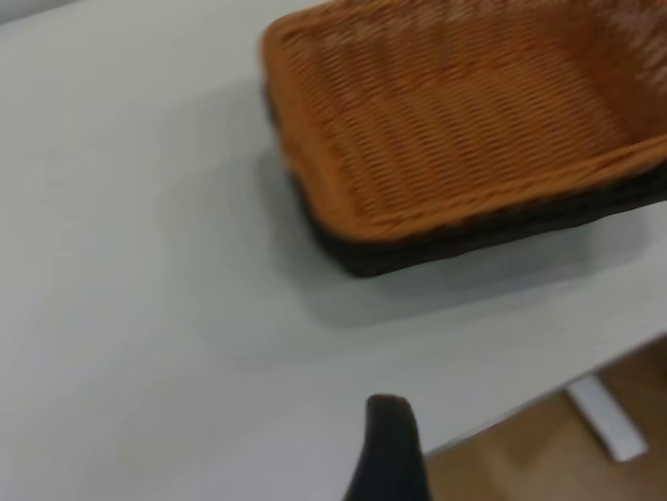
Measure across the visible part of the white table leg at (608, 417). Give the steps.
Physical span ≈ 6.8 cm
Edges: (593, 428), (620, 409)
Span in the image = sqrt((620 - 593)^2 + (428 - 409)^2) = 33 px
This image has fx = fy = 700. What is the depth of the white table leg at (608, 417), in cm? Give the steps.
Depth = focal length * physical span / span in the image = 700 * 6.8 / 33 = 144.2 cm
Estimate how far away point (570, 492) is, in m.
1.428
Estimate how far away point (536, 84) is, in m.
0.604
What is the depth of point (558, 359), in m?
0.548
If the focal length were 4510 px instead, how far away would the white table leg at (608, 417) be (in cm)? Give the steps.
Depth = focal length * physical span / span in the image = 4510 * 6.8 / 33 = 929.3 cm
